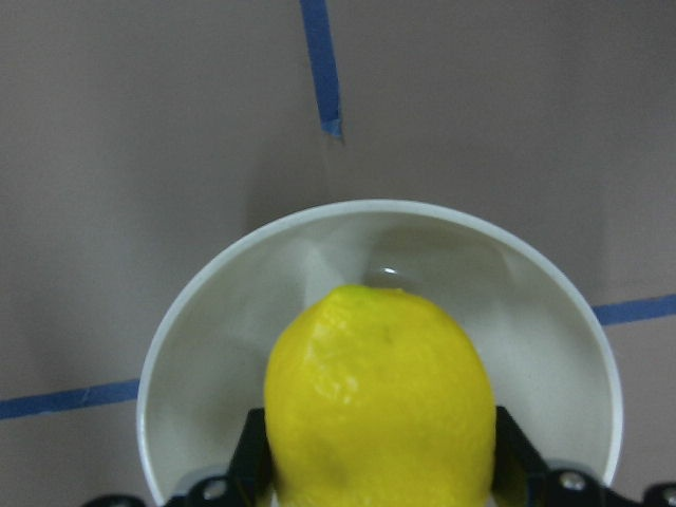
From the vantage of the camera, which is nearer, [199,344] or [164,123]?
[199,344]

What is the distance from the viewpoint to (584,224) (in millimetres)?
208

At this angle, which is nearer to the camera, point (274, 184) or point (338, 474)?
point (338, 474)

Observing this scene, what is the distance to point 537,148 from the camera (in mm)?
200

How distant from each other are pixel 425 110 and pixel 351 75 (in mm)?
33

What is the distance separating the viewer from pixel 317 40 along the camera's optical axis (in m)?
0.193

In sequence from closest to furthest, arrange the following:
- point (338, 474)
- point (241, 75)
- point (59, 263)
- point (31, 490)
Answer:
point (338, 474)
point (241, 75)
point (59, 263)
point (31, 490)

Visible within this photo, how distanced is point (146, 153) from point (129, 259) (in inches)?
1.88

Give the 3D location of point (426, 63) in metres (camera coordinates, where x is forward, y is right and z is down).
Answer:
(0.194, 0.034, -0.076)

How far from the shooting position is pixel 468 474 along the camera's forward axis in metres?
0.131

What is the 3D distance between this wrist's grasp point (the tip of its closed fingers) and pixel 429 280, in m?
0.070

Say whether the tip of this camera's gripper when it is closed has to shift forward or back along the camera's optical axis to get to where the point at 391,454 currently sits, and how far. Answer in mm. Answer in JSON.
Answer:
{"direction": "back", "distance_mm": 33}

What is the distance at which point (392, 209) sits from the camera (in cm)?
18.7

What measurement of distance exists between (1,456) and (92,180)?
6.03 inches

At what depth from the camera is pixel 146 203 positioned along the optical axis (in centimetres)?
21.2

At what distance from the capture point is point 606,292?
21.5 centimetres

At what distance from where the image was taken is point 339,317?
5.68 inches

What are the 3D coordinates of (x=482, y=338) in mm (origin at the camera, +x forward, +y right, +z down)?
(210, 61, 36)

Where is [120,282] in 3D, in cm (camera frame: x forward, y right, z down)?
(22.1, -9.8, 1.2)

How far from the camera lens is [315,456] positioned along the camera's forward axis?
0.128 meters

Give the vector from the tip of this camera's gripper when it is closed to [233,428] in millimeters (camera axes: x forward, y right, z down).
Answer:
(37, -55, 12)

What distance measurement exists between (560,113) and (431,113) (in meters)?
0.052

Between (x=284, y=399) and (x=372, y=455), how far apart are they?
0.028 meters

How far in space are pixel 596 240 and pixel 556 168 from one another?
0.036m

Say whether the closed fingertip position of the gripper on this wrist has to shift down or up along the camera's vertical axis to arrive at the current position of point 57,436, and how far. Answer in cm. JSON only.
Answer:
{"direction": "down", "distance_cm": 3.2}

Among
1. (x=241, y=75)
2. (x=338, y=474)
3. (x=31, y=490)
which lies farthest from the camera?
(x=31, y=490)
